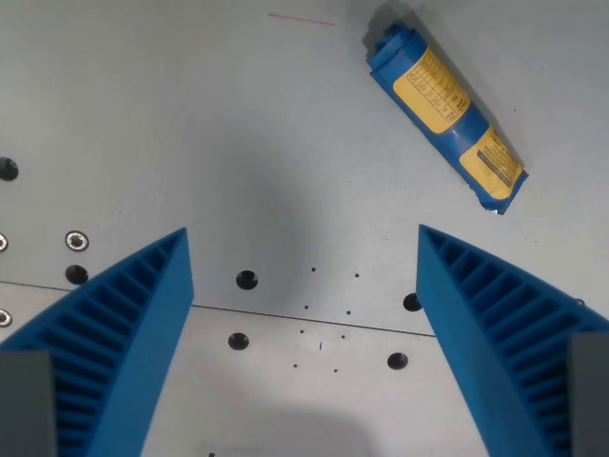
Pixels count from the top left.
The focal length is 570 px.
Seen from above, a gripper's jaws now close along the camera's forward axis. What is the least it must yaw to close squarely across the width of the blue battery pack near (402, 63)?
47°.
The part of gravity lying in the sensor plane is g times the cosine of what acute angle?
66°.
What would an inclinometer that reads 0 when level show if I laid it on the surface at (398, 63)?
17°.
